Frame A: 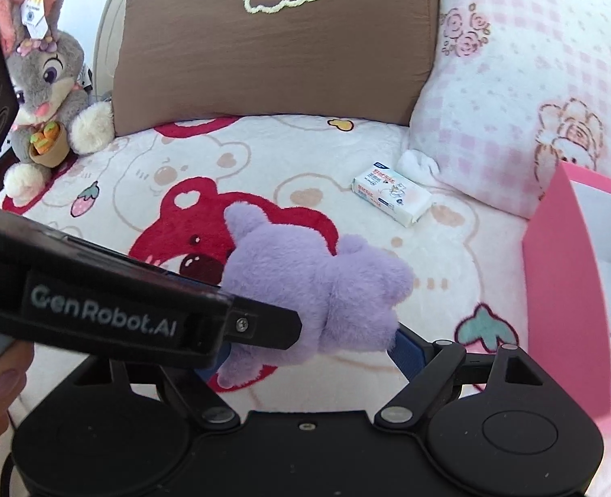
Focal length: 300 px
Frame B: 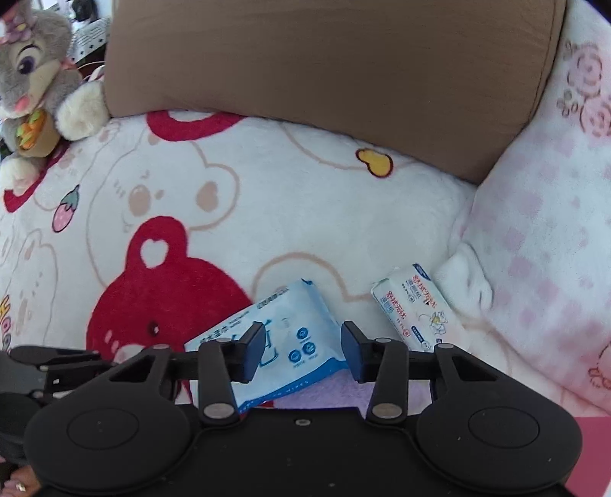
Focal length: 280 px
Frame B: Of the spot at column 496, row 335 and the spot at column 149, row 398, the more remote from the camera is the spot at column 496, row 335.
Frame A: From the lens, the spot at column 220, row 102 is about 44.1 centimeters away.
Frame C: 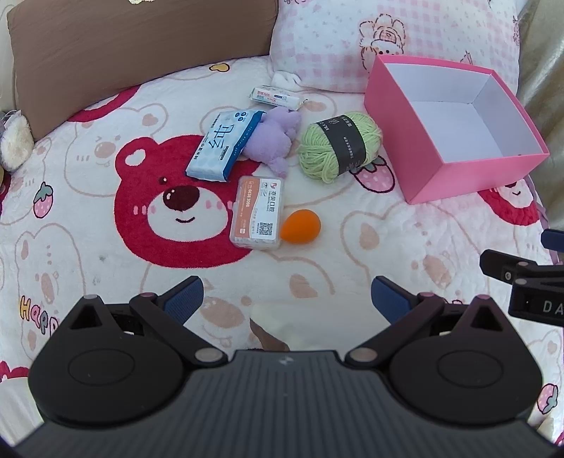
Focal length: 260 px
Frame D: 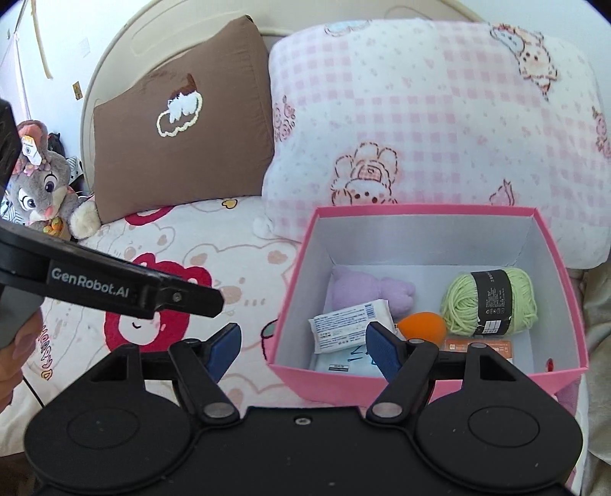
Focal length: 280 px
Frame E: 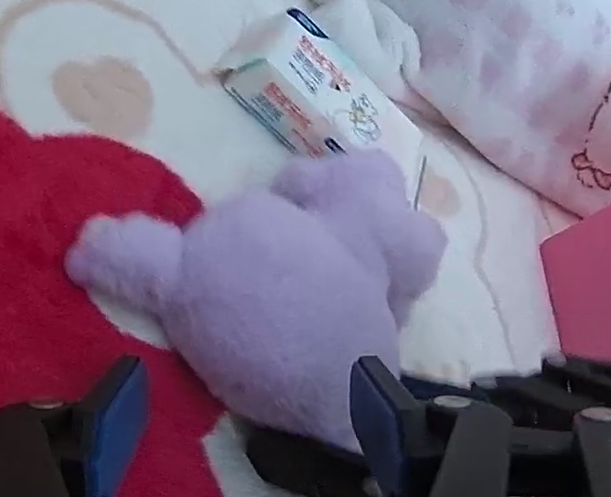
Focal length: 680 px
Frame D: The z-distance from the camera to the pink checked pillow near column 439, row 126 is 32.8 centimeters.
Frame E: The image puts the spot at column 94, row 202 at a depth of 18.2 centimeters.
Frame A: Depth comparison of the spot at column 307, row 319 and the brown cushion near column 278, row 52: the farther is the brown cushion near column 278, row 52.
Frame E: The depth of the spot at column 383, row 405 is 11.9 centimeters.
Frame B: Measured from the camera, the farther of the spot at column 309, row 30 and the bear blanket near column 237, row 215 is the bear blanket near column 237, row 215.
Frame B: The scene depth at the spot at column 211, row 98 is 29.0 centimeters.
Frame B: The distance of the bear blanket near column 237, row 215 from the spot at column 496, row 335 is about 24.8 centimeters.
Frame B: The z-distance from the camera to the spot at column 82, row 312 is 24.2 centimeters.
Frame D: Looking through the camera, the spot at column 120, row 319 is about 44.0 centimeters away.
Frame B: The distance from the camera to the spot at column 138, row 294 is 24.1 centimeters.
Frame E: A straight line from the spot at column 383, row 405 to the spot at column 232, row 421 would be 7.9 centimeters long.
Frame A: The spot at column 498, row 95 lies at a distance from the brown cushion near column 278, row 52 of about 29.0 centimeters.
